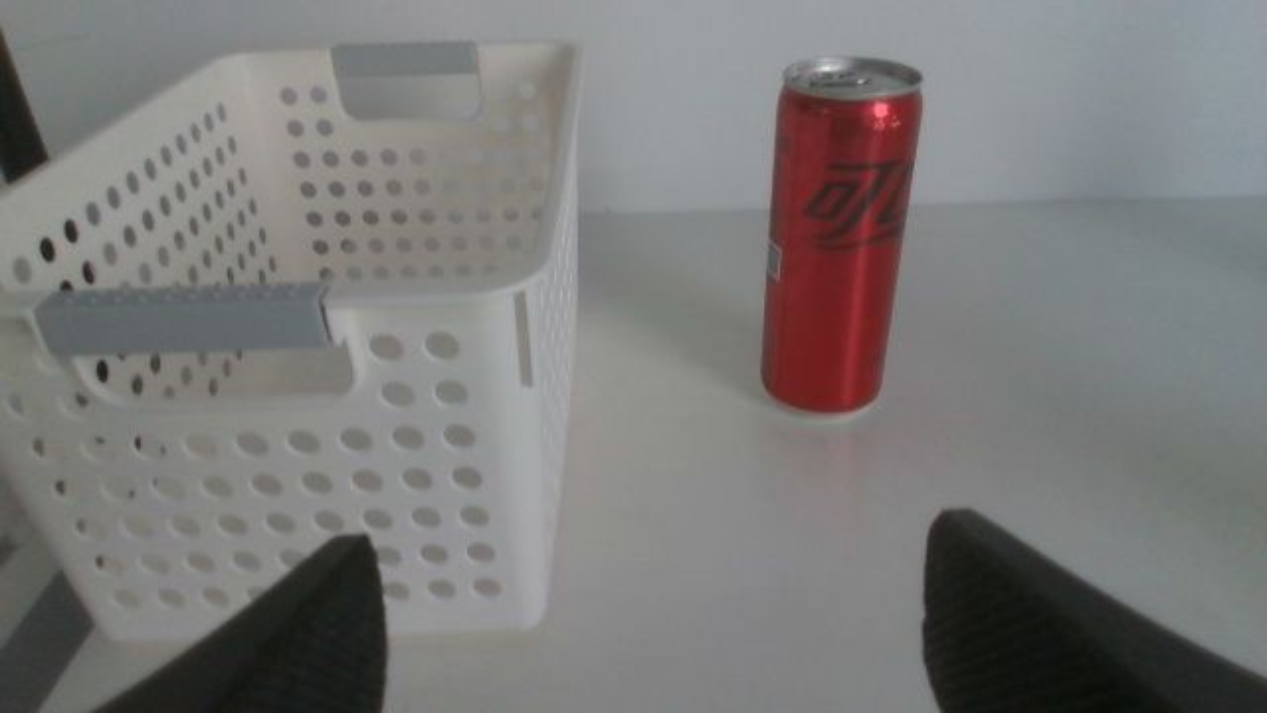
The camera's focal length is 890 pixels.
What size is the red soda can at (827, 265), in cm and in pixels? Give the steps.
Actual size ≈ 14.8 cm
Edge pixels: (808, 410), (856, 57)
Size in pixels = √((856 - 808)² + (410 - 57)²) = 356 px
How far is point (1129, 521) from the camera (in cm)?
34.5
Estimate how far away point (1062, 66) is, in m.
0.56
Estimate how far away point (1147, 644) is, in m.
0.08
